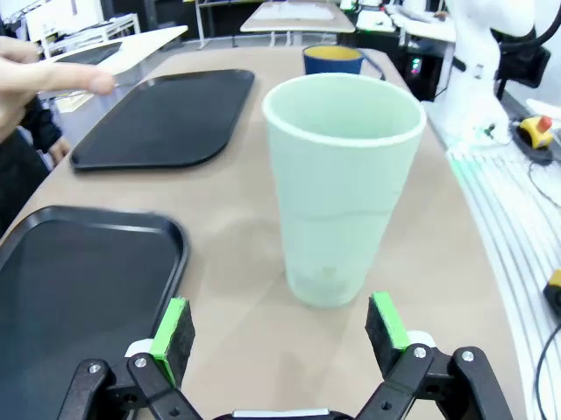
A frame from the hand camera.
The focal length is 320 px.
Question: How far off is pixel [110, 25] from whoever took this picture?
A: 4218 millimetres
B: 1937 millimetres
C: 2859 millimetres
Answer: C

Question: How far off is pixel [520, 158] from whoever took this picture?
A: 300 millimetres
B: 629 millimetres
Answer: B

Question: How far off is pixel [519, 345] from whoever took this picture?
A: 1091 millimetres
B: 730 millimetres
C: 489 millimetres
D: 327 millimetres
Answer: D

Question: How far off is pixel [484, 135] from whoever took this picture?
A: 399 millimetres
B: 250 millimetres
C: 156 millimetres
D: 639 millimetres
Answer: D

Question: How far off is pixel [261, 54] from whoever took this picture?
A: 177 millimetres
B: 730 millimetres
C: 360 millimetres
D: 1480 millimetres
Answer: B

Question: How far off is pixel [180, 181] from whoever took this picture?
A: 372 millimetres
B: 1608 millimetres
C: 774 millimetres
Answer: A

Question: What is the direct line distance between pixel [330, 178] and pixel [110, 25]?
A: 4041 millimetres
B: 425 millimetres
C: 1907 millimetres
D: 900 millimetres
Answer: A

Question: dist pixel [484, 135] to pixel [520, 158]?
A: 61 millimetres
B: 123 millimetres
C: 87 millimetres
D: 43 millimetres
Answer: B

